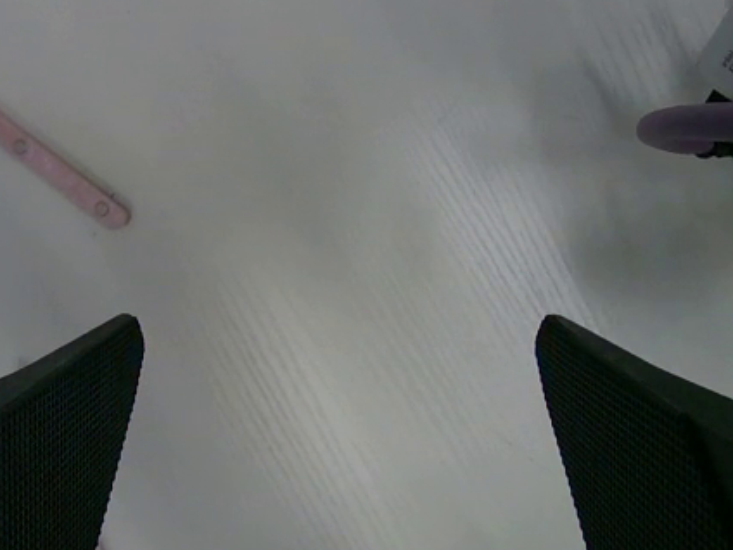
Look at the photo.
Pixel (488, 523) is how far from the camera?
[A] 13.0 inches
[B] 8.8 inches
A
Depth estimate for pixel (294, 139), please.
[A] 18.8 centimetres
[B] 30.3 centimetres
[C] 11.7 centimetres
B
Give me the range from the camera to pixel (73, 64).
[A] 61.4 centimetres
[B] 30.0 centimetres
B
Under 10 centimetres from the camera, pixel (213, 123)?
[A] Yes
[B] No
B
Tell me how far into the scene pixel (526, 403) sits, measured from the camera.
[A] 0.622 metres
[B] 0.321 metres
B
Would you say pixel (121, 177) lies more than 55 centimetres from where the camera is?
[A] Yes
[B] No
B
